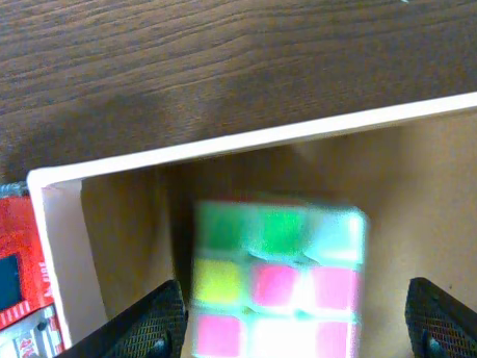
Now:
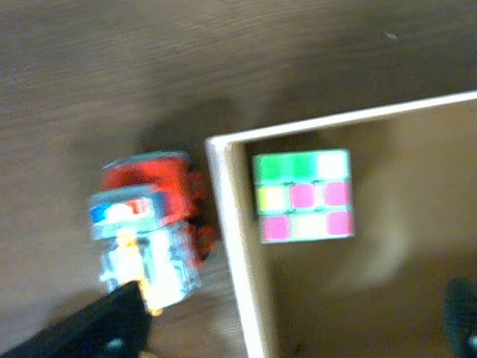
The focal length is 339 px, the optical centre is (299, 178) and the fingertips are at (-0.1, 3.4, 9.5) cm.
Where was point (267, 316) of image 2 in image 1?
out of view
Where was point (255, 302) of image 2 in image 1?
out of view
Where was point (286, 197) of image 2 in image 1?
[244, 281]
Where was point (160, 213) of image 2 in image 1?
out of view
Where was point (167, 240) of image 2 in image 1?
[16, 350]
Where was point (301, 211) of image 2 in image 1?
[270, 312]
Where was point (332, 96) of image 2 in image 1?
[311, 91]
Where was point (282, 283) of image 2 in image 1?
out of view
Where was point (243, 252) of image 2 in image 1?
out of view
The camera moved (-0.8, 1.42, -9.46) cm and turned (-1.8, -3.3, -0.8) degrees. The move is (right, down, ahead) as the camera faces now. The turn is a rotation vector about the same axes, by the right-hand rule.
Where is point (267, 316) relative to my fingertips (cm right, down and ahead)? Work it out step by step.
Match in image 1: out of view, so can't triangulate
Depth by eye ≈ 22.8 cm
Right of the camera = (x - centre x) × depth / focal length = (267 - 299) × 22.8 / 339 = -2.2 cm
Down from the camera = (y - centre y) × depth / focal length = (316 - 178) × 22.8 / 339 = 9.3 cm
From the fingertips = (right, down, depth) - fingertips = (-2.2, 9.3, 22.8) - (-0.1, 3.4, 9.5) = (-2.1, 5.9, 13.3) cm
Would the fingertips close on that exact spot? no
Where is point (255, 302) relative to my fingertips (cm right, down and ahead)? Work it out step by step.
Match in image 1: out of view, so can't triangulate
Depth by eye ≈ 18.5 cm
Right of the camera = (x - centre x) × depth / focal length = (255 - 299) × 18.5 / 339 = -2.4 cm
Down from the camera = (y - centre y) × depth / focal length = (302 - 178) × 18.5 / 339 = 6.8 cm
From the fingertips = (right, down, depth) - fingertips = (-2.4, 6.8, 18.5) - (-0.1, 3.4, 9.5) = (-2.3, 3.4, 9.0) cm
Would the fingertips close on that exact spot? no
